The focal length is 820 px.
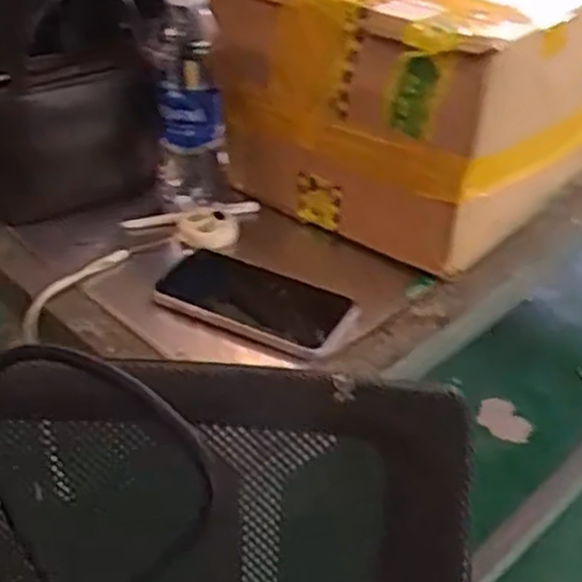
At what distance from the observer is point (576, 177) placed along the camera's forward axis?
0.805 m

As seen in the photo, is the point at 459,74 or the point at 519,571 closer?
the point at 459,74

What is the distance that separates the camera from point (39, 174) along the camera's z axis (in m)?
0.772

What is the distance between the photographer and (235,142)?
0.774 metres

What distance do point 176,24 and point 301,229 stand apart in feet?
0.715

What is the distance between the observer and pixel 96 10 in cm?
72.9

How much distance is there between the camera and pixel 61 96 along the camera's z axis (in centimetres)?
74.4

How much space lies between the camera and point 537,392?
1.776 meters

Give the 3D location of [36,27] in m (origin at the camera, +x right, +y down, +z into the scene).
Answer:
(-0.243, -0.252, 0.775)

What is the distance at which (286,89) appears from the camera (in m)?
0.739

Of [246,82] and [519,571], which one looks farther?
[519,571]

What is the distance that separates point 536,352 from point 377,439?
146.2 centimetres

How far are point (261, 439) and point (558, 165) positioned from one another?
50.0 cm

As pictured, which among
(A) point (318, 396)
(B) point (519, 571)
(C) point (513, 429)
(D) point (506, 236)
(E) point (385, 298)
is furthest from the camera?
(C) point (513, 429)

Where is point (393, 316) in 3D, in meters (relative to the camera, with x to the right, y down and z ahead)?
(0.082, 0.021, 0.664)

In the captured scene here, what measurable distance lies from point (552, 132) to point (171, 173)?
35.1 centimetres

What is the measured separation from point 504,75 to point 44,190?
16.94 inches

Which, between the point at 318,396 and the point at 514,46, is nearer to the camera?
the point at 318,396

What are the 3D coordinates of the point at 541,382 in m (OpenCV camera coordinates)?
(0.529, 0.194, 1.765)

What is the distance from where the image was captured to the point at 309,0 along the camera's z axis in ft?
2.293

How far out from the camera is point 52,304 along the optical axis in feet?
2.192

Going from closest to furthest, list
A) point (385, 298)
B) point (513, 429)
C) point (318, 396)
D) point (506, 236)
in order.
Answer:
point (318, 396)
point (385, 298)
point (506, 236)
point (513, 429)

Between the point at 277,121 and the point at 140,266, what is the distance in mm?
182
